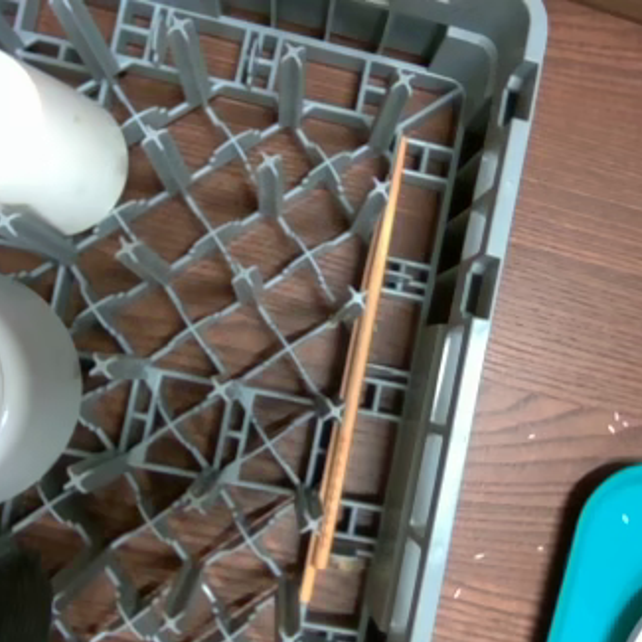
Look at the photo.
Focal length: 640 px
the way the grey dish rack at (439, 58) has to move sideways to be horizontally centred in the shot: left.
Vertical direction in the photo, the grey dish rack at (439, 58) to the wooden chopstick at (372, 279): down.
